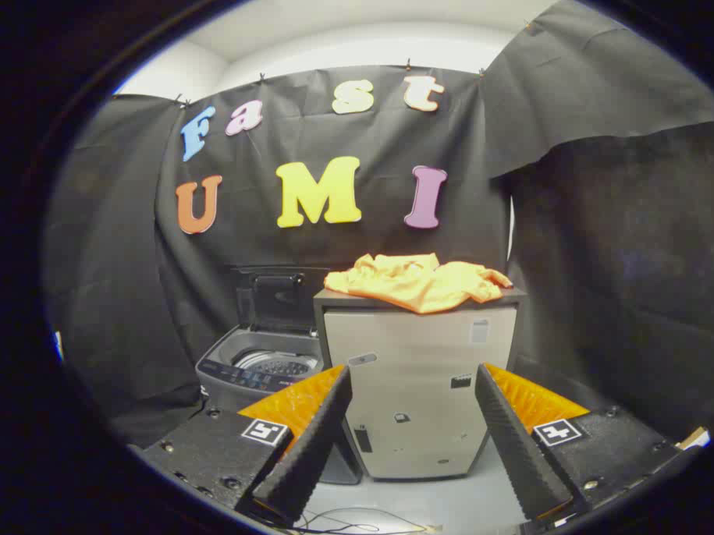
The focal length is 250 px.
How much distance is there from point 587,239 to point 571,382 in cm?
52.2

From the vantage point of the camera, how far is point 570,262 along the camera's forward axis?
53.9cm

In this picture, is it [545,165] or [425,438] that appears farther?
[545,165]

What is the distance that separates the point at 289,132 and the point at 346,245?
2.144ft

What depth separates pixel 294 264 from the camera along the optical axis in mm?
1049

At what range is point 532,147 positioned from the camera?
53.7cm

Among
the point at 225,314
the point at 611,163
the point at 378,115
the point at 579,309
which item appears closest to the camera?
the point at 611,163

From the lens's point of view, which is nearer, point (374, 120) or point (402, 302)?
point (402, 302)

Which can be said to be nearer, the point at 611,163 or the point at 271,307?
the point at 611,163

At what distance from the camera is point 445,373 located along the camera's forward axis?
411 millimetres

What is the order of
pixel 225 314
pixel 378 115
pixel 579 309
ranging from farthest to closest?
pixel 225 314 → pixel 378 115 → pixel 579 309

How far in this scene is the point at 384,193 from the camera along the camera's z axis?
38.04 inches

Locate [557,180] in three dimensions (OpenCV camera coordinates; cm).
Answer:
(59.5, -32.4, 54.6)

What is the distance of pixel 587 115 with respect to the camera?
270mm

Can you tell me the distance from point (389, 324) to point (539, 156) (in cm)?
67.4

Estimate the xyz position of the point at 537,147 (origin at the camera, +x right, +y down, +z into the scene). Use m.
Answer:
(0.498, -0.420, 0.513)

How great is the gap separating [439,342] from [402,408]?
0.652 feet

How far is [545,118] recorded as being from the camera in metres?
0.433

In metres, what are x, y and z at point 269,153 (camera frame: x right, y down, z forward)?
(-0.425, -0.570, 0.966)

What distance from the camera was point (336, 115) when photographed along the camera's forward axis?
915 mm

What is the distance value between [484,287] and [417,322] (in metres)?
0.137

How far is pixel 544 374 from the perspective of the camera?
0.614 m

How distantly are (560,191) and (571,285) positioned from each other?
0.343 meters
